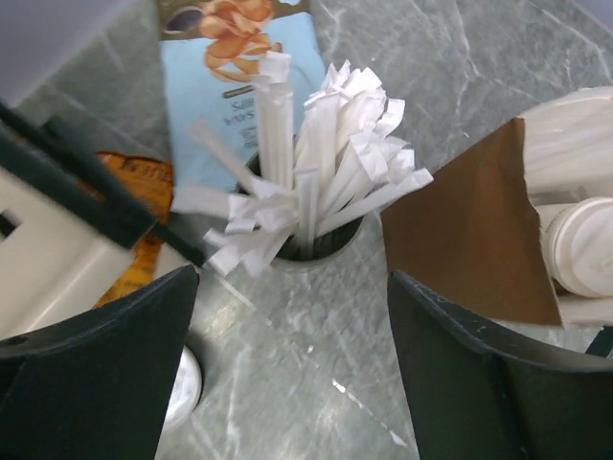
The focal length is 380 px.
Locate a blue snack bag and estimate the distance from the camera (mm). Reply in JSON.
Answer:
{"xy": [230, 67], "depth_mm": 438}

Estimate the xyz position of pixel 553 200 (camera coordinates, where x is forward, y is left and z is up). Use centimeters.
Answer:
(45.8, -30.6, 3.9)

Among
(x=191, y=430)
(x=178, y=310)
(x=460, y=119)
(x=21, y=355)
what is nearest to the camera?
(x=21, y=355)

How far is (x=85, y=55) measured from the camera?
0.453 meters

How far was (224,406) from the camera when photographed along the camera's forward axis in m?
0.409

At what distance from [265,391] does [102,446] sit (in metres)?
0.355

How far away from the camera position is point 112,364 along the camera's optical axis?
8.6 centimetres

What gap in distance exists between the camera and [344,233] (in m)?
0.311

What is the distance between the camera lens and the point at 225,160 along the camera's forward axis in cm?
25.3

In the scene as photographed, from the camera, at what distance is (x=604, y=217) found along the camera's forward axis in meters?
0.316

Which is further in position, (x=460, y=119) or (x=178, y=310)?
(x=460, y=119)

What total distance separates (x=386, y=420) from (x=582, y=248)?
266 mm

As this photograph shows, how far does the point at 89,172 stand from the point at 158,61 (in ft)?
0.836

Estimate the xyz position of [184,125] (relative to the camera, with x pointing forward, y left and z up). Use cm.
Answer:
(42.9, 13.9, 12.3)

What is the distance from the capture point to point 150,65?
0.456 meters

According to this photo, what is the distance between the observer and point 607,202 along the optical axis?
32.0 centimetres

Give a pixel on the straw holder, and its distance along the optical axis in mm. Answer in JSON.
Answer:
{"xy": [309, 207], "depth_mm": 257}

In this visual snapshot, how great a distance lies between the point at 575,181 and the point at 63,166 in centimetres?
48.1

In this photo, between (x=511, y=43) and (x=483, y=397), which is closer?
(x=483, y=397)
